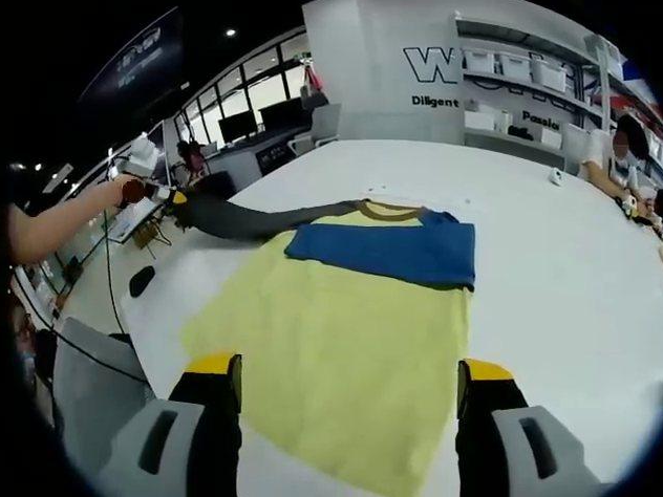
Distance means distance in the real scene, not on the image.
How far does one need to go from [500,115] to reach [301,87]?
2175mm

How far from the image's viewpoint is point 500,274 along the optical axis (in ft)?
0.803

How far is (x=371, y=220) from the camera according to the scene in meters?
0.402

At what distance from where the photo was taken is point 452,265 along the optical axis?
266 millimetres

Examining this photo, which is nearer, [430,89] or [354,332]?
[354,332]

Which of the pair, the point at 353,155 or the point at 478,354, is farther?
the point at 353,155

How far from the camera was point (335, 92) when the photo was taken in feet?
7.027

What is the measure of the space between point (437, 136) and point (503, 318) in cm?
257.6

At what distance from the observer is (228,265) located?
390mm

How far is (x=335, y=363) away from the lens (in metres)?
0.208

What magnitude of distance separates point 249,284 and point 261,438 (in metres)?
0.229

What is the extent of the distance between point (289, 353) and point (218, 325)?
0.409ft

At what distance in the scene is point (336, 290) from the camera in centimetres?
28.7

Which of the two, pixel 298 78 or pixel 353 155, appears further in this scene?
pixel 298 78

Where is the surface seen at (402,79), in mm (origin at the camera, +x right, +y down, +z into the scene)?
(754, -1939, 1864)

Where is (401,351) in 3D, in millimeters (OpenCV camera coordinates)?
(71, 107, 202)

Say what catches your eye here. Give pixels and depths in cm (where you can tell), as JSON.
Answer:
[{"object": "yellow shirt", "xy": [343, 343], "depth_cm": 22.5}, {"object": "white table", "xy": [553, 269]}, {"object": "person", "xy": [626, 154]}]

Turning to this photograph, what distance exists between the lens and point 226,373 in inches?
3.02
